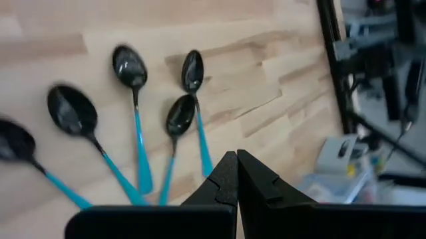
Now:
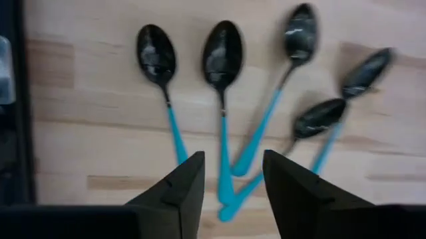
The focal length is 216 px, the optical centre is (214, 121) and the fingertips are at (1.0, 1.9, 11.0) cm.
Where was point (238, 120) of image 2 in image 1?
[120, 151]
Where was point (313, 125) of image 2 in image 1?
[180, 122]
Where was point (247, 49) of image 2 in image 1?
[91, 96]
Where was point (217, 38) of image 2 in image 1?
[56, 101]
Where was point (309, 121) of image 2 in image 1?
[176, 121]
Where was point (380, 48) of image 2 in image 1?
[188, 52]
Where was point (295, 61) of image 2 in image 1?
[134, 87]
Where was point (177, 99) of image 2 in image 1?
[51, 163]
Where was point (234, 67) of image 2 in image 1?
[89, 113]
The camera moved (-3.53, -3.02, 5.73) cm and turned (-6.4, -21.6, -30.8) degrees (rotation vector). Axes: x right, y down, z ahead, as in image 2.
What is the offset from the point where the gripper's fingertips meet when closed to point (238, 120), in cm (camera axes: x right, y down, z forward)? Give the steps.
In image 1: (120, 151)
Lens distortion: small
Without the rotation = (120, 151) rotated by (6.4, 21.6, 30.8) degrees = (208, 99)
Disparity in x = 208 - 238 = -30 px
Pixels from centre = 208 - 214 = -6 px
Depth = (focal length * move right - pixels from centre * move ahead) / disparity = (216 * (-3.53) - (-6) * 5.73) / (-30) = (-762.48 - (-34.38)) / (-30) = -728.1 / (-30) = 24.3 cm
Right of the camera = (x - centre x) * depth / focal length = (238 - 214) * 24.3 / 216 = 2.7 cm
Down from the camera = (y - centre y) * depth / focal length = (120 - 121) * 24.3 / 216 = -0.1 cm
From the fingertips = (right, down, depth) - fingertips = (2.7, -0.1, 24.3) - (1.0, 1.9, 11.0) = (1.7, -2.0, 13.3) cm
Between the fingers? no
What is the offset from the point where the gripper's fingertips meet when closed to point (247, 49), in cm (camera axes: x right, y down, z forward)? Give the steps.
In image 1: (91, 96)
Lens distortion: small
Without the rotation = (91, 96) rotated by (6.4, 21.6, 30.8) degrees = (211, 41)
Disparity in x = 211 - 247 = -36 px
Pixels from centre = 211 - 214 = -3 px
Depth = (focal length * move right - pixels from centre * move ahead) / disparity = (216 * (-3.53) - (-3) * 5.73) / (-36) = (-762.48 - (-17.19)) / (-36) = -745.29 / (-36) = 20.7 cm
Right of the camera = (x - centre x) * depth / focal length = (247 - 214) * 20.7 / 216 = 3.2 cm
Down from the camera = (y - centre y) * depth / focal length = (49 - 121) * 20.7 / 216 = -6.9 cm
From the fingertips = (right, down, depth) - fingertips = (3.2, -6.9, 20.7) - (1.0, 1.9, 11.0) = (2.2, -8.8, 9.7) cm
Between the fingers? no
